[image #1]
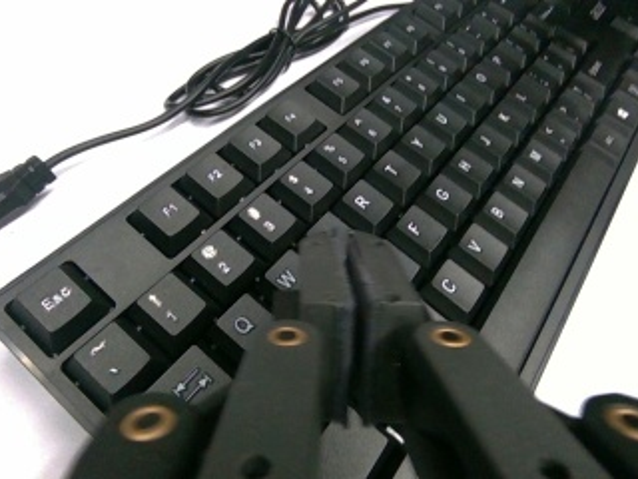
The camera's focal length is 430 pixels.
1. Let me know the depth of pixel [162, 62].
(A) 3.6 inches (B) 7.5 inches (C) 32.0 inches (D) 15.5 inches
(B) 7.5 inches
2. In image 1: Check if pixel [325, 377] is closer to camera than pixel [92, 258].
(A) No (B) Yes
(B) Yes
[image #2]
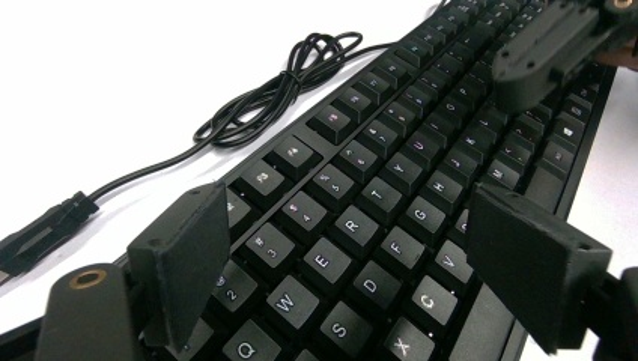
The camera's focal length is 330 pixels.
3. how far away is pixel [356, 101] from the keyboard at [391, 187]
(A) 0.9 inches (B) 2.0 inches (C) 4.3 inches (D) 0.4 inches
(B) 2.0 inches
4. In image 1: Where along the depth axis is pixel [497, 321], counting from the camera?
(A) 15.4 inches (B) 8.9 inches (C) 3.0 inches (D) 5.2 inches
(D) 5.2 inches
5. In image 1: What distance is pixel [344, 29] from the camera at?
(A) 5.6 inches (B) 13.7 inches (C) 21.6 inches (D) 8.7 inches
(D) 8.7 inches
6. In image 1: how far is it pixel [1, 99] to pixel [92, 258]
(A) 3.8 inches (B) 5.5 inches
(A) 3.8 inches
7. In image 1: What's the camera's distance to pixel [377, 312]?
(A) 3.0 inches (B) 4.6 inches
(A) 3.0 inches
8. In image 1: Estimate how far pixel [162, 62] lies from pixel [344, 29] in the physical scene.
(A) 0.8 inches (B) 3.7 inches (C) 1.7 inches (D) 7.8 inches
(B) 3.7 inches
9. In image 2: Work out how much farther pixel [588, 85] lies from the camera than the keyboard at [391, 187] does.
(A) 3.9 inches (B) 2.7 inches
(B) 2.7 inches
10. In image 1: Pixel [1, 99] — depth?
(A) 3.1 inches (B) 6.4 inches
(B) 6.4 inches
